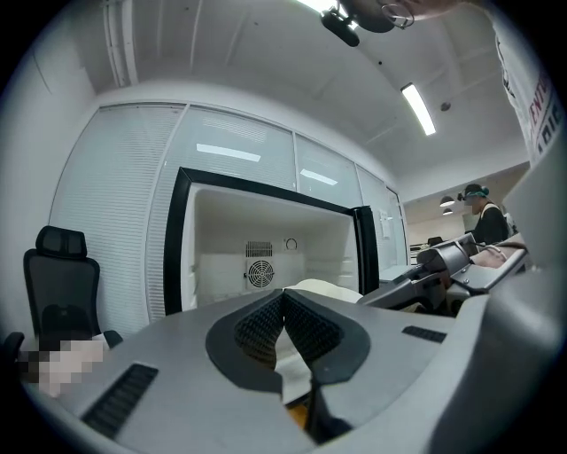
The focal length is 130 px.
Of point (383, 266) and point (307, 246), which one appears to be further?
point (383, 266)

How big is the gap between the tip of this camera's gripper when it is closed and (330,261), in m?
0.300

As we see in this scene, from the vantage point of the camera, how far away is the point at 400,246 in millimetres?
2192

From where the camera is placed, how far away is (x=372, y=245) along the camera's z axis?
307 mm

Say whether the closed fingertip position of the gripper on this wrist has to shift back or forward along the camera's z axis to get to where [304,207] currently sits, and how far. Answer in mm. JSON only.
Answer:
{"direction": "forward", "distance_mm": 141}

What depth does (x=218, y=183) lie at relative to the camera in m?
0.171

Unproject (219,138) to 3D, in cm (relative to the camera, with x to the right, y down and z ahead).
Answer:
(-50.3, -68.3, 88.3)

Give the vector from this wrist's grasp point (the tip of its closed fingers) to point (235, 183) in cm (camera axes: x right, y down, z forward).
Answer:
(-7.8, -11.6, 7.4)

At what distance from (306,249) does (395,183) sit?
385.2 cm

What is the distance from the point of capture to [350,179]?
1.610 m

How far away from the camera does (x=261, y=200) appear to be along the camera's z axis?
0.208 m

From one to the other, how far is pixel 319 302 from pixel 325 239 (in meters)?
0.332

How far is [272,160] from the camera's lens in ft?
3.514

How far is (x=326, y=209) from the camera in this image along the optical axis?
28.5 cm

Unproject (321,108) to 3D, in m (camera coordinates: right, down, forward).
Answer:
(0.625, -1.941, 1.752)

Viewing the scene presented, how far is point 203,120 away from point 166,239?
4.153ft

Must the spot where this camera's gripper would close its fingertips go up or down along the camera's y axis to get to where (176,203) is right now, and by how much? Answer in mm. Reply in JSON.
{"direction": "up", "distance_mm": 81}

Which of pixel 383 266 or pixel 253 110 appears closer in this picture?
pixel 253 110

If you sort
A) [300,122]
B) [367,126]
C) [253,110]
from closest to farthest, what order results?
[253,110], [300,122], [367,126]

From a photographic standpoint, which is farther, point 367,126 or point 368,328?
point 367,126

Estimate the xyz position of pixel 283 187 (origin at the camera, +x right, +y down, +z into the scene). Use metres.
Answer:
(-0.003, -0.310, 1.059)

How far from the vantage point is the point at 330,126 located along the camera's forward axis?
1.732m

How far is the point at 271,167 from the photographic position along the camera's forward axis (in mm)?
1052

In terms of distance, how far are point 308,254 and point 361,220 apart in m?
0.213

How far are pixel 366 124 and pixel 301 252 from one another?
10.178ft

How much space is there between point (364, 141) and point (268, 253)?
3123mm

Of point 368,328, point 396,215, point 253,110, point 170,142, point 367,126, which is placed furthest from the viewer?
point 396,215
